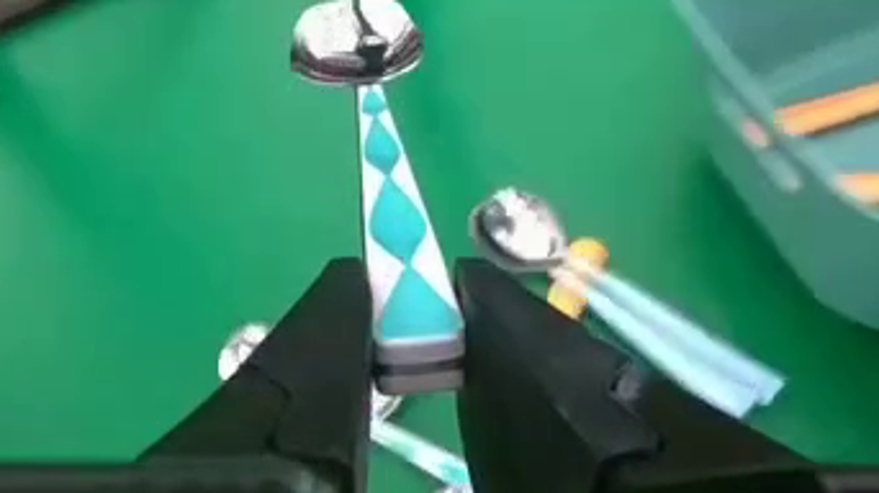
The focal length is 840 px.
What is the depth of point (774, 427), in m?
0.345
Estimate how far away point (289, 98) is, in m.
0.538
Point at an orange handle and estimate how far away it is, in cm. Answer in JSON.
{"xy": [844, 106], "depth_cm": 40.7}
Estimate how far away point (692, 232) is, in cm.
40.5
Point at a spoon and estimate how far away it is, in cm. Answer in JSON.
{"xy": [517, 232], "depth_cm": 41.4}
